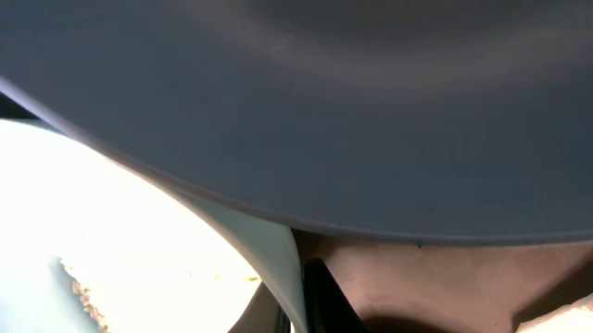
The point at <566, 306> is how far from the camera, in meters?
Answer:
~0.097 meters
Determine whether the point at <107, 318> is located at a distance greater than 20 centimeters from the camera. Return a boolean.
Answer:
False
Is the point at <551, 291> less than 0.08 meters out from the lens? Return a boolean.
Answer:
False
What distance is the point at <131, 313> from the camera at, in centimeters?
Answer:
~12.2 centimeters
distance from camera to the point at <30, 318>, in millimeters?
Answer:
~109 millimeters
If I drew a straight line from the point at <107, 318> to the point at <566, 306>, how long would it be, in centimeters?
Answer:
~16.9 centimeters
